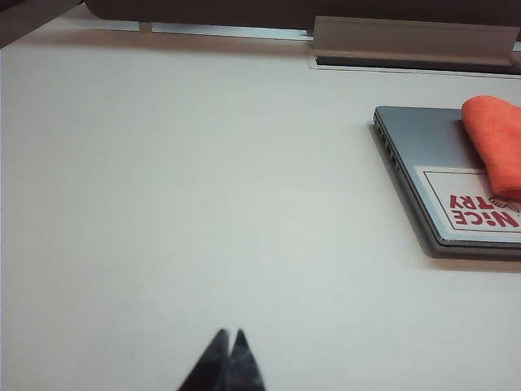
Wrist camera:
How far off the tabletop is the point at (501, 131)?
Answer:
1.7 inches.
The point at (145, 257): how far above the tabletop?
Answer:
0.0 inches.
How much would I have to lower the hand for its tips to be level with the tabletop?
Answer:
4.6 inches.
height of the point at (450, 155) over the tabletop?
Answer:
0.9 inches.
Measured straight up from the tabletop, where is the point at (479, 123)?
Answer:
1.8 inches.
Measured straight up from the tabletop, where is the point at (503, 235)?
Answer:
0.8 inches.
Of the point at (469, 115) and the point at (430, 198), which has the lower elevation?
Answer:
The point at (430, 198).
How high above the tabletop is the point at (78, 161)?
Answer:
0.0 inches.
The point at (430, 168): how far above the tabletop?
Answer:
0.9 inches.
